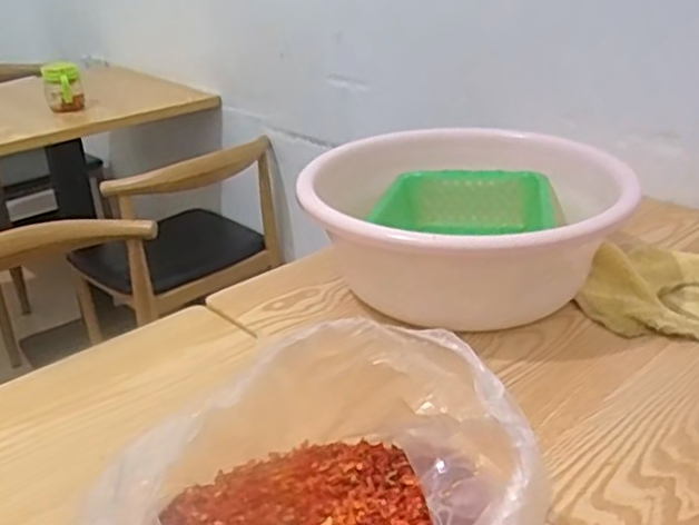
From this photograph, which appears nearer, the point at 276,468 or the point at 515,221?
the point at 276,468

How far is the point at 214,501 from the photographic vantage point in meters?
0.44

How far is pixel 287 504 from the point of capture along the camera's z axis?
0.42 m

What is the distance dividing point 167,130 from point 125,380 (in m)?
1.92

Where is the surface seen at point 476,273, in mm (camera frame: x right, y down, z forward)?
(123, 10, 677)

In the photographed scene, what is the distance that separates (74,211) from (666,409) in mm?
1726

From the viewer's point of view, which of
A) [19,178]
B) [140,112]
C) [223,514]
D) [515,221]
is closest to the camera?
[223,514]

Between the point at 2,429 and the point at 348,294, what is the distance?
35.7 cm

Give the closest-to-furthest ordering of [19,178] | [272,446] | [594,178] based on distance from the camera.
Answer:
[272,446], [594,178], [19,178]

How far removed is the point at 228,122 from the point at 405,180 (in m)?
1.11

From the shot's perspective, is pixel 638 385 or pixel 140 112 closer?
pixel 638 385

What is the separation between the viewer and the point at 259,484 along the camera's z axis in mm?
448

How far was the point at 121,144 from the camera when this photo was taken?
2.47m

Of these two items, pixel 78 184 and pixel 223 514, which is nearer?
pixel 223 514

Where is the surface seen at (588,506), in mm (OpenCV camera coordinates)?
(166, 170, 487)

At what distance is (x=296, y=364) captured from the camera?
1.412 ft

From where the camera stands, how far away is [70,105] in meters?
1.69

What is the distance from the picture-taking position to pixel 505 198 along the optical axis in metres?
0.88

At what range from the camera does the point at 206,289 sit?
1.64 m

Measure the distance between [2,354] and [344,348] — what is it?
78.77 inches

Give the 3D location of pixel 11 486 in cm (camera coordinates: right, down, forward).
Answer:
(-25.9, 17.2, 53.6)

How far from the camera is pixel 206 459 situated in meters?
0.46

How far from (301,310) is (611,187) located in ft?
1.17
